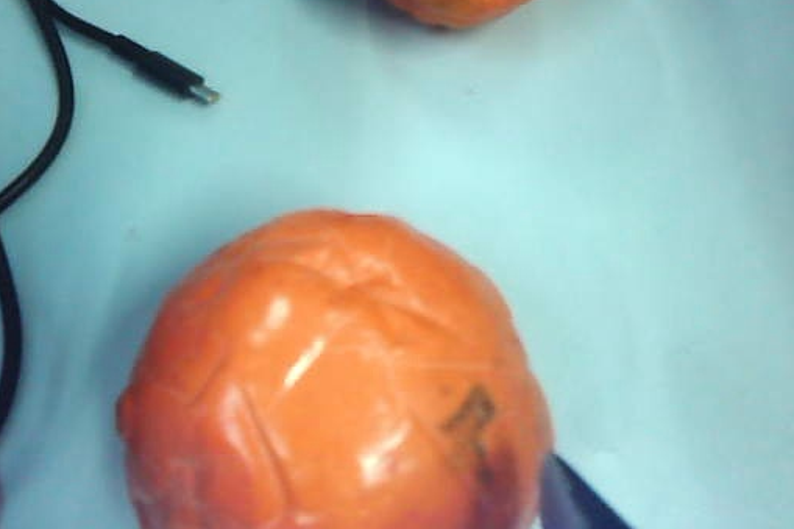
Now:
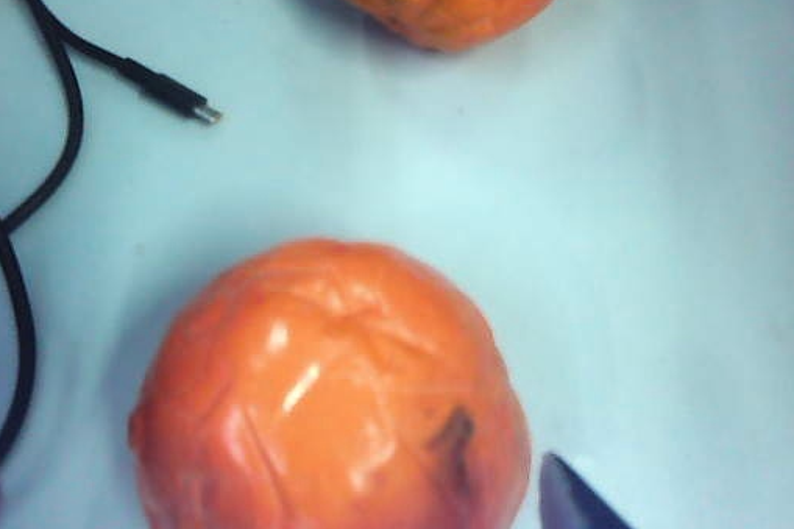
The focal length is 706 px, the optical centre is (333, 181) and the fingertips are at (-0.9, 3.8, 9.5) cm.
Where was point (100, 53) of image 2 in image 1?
[91, 30]
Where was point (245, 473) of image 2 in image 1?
[243, 457]
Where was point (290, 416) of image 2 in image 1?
[292, 394]
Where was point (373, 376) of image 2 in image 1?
[383, 350]
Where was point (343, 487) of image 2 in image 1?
[351, 471]
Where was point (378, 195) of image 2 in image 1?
[383, 177]
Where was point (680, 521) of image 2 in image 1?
[710, 525]
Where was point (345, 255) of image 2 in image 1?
[351, 224]
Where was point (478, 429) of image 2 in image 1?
[498, 412]
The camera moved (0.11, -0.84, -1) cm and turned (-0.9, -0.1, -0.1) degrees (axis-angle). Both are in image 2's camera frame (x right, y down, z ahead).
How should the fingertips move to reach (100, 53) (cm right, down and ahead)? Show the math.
In image 1: (91, 30)
Lens distortion: small
Corrected for the turn = (91, 30) rotated by (0.9, 0.1, 0.1) degrees = (92, 18)
Parallax in y = 18 − 53 = -35 px
Pixels from centre = 18 − 181 = -163 px
Depth = (focal length × move down − pixels from centre × move ahead) / parallax = (706 × (-0.84) − (-163) × (-1)) / (-35) = (-593.04 − 163) / (-35) = -756.04 / (-35) = 21.6 cm
Right of the camera = (x − centre x) × depth / focal length = (100 − 333) × 21.6 / 706 = -7.1 cm
Down from the camera = (y − centre y) × depth / focal length = (53 − 181) × 21.6 / 706 = -3.9 cm
From the fingertips = (right, down, depth) − fingertips = (-7.1, -3.9, 21.6) − (-0.9, 3.8, 9.5) = (-6.2, -7.7, 12.1) cm
Would the fingertips close on that exact spot? no
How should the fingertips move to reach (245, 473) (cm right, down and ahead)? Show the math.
In image 1: (243, 457)
Lens distortion: small
Corrected for the turn = (243, 457) rotated by (0.9, 0.1, 0.1) degrees = (244, 444)
Parallax in y = 444 − 473 = -29 px
Pixels from centre = 444 − 181 = 263 px
Depth = (focal length × move down − pixels from centre × move ahead) / parallax = (706 × (-0.84) − 263 × (-1)) / (-29) = (-593.04 − (-263)) / (-29) = -330.04 / (-29) = 11.4 cm
Right of the camera = (x − centre x) × depth / focal length = (245 − 333) × 11.4 / 706 = -1.4 cm
Down from the camera = (y − centre y) × depth / focal length = (473 − 181) × 11.4 / 706 = 4.7 cm
From the fingertips = (right, down, depth) − fingertips = (-1.4, 4.7, 11.4) − (-0.9, 3.8, 9.5) = (-0.5, 0.9, 1.9) cm
Would the fingertips close on that exact spot? maybe
